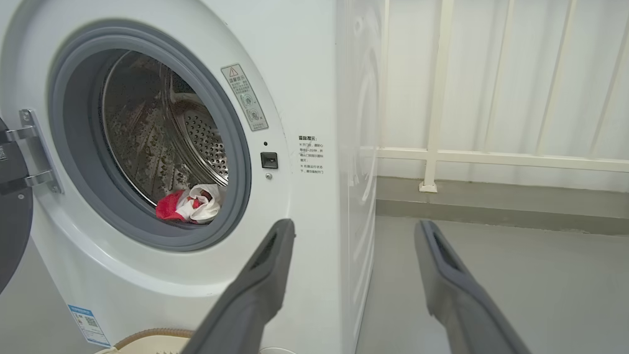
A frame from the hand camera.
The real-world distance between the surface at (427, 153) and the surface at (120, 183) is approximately 104 cm.
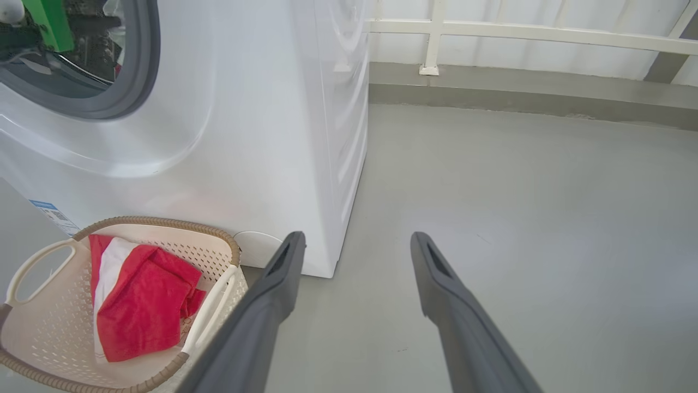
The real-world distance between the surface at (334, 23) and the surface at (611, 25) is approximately 112 cm.
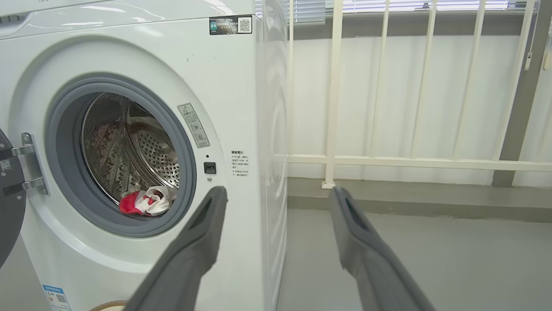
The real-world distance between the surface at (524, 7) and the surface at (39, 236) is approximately 190 cm.
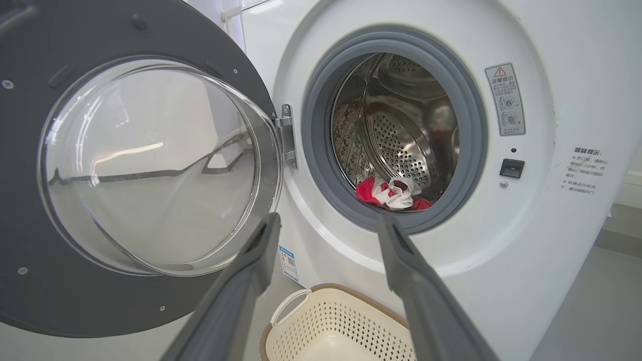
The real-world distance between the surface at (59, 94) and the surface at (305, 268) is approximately 57 cm.
